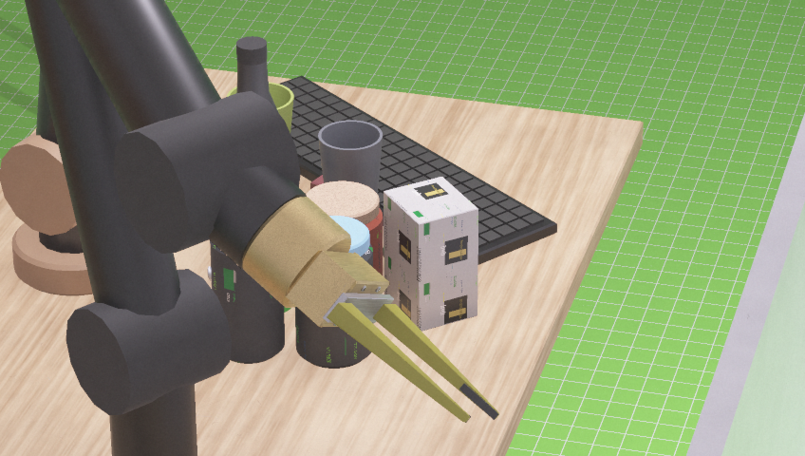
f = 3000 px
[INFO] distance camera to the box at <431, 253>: 9.4 feet
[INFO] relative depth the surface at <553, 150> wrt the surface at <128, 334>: 2.5 feet
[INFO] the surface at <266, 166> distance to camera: 7.3 feet
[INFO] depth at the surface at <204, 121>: 7.3 feet
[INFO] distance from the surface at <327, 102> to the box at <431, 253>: 1.5 feet
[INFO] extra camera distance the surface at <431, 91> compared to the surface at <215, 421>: 6.4 feet
